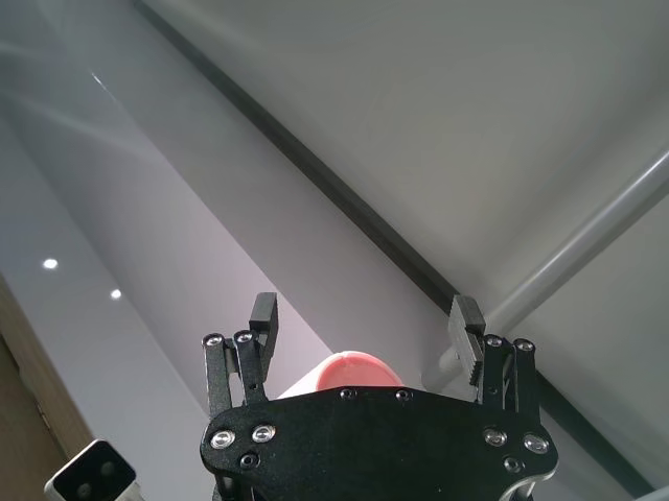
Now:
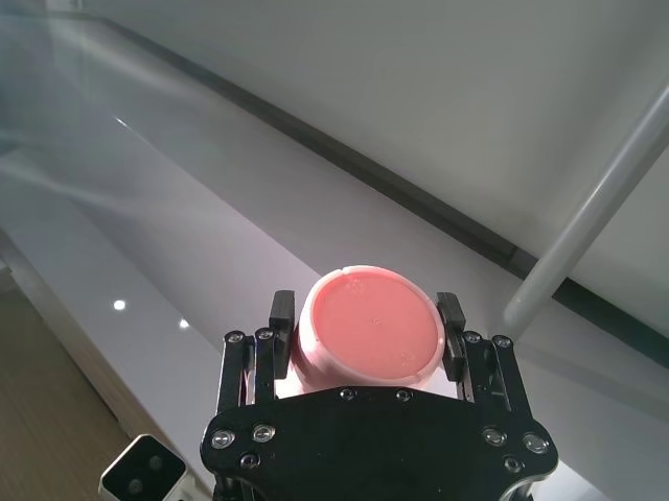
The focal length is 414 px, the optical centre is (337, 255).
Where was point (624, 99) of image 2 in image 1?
[579, 197]
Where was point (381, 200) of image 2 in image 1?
[347, 227]
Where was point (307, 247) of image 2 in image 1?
[270, 260]
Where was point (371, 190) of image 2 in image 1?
[340, 214]
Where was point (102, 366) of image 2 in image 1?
[21, 329]
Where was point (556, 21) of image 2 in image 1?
[539, 114]
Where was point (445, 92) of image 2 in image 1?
[430, 145]
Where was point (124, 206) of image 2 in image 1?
[84, 167]
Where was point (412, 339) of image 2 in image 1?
hidden
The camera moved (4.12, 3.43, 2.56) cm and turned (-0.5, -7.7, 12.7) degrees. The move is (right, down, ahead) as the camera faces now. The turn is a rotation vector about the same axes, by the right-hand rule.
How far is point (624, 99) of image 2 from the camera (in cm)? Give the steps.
Same point in image 1: (579, 197)
Lens distortion: small
With the camera's turn undone = (579, 197) rotated by (0.5, 7.7, -12.7) degrees = (639, 125)
Disparity in y = 125 - 99 = 26 px
Pixels from centre = 125 - 255 = -130 px
Depth = (focal length * move down - pixels from centre * move ahead) / disparity = (414 * 3.43 - (-130) * 2.56) / 26 = (1420.02 - (-332.8)) / 26 = 1752.82 / 26 = 67.4 cm
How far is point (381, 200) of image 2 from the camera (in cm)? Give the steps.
Same point in image 1: (347, 227)
Lens distortion: small
With the camera's turn undone = (347, 227) rotated by (0.5, 7.7, -12.7) degrees = (396, 215)
Disparity in x = 396 - 381 = 15 px
Pixels from centre = 396 - 337 = 59 px
Depth = (focal length * move right - pixels from centre * move ahead) / disparity = (414 * 4.12 - 59 * 2.56) / 15 = (1705.68 - 151.04) / 15 = 1554.64 / 15 = 103.6 cm
